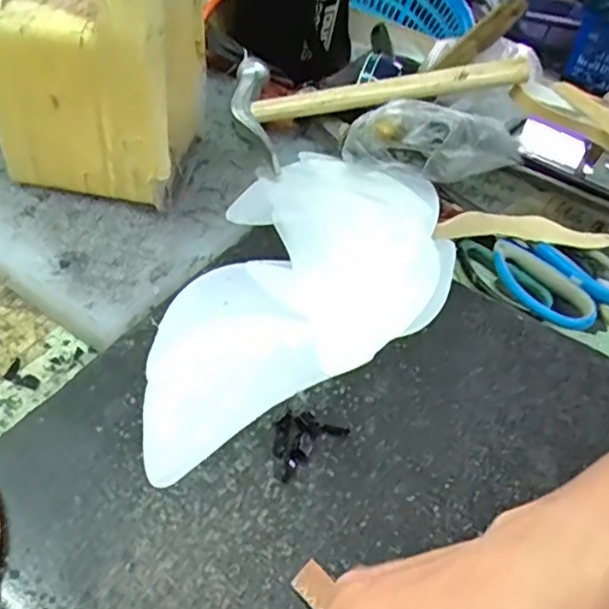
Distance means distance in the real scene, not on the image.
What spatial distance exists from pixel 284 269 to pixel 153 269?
0.087 m

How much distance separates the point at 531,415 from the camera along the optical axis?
37.2cm

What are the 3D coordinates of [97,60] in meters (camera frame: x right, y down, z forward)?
(-0.121, -0.143, 0.369)

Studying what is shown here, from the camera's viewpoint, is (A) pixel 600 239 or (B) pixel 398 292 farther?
(A) pixel 600 239

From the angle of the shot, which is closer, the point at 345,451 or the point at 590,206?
the point at 345,451

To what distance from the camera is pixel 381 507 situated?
31.7cm

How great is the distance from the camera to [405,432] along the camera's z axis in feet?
1.151

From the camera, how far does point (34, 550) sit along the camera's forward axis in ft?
0.911

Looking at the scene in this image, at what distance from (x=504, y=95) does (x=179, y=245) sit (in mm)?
293

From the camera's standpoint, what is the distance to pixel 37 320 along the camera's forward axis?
0.402m

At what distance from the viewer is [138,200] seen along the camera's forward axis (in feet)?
1.423

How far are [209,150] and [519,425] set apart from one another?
1.038 feet

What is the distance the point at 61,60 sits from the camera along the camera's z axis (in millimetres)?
372

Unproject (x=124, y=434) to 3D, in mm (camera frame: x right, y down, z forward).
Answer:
(-92, 67, 324)

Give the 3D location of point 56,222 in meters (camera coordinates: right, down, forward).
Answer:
(-0.166, -0.055, 0.424)

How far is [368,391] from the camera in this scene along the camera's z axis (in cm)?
36.7

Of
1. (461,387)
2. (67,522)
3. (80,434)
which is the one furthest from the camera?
(461,387)

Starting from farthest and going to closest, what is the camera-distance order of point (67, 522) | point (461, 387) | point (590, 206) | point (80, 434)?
point (590, 206)
point (461, 387)
point (80, 434)
point (67, 522)

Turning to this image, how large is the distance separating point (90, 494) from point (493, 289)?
32.9 cm

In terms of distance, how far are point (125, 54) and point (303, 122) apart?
21.0 cm

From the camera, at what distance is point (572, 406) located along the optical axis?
38.1 centimetres

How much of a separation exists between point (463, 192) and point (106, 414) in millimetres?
362
